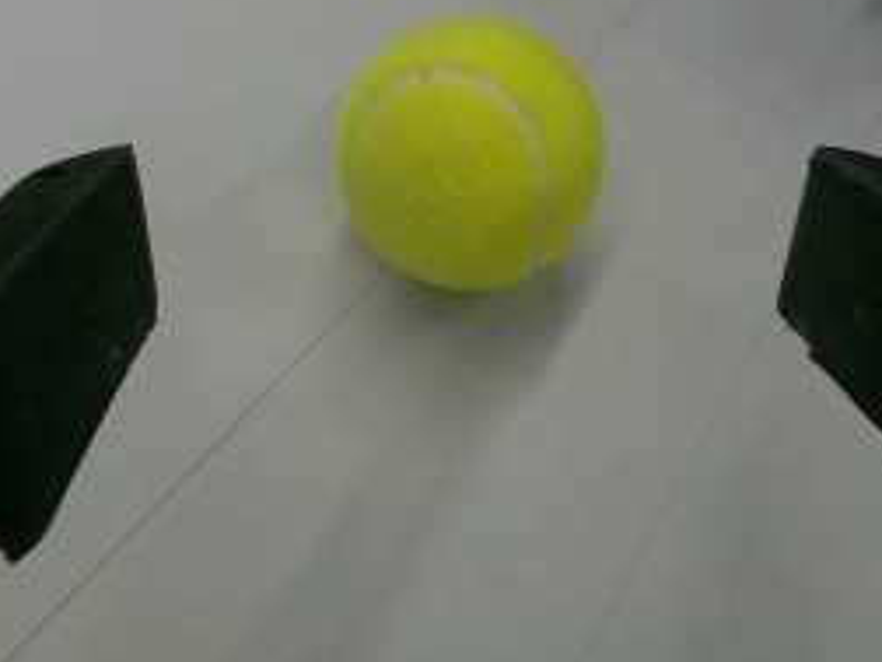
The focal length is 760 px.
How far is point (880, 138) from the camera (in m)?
0.259
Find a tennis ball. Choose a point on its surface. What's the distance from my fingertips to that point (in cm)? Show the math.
Where the fingertips would meet: at (453, 219), depth ≈ 10.8 cm
Tennis ball: at (467, 127), depth ≈ 16.1 cm
Ahead = object depth - fingertip depth = 16.1 - 10.8 = 5.3 cm
Right of the fingertips ≈ 0.5 cm
Down from the fingertips ≈ -2.2 cm
Total distance = √(ahead² + right² + down²) = √(5.3² + 0.5² + (-2.2)²) = 5.8 cm
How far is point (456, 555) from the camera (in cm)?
16.9
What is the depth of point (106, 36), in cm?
25.1
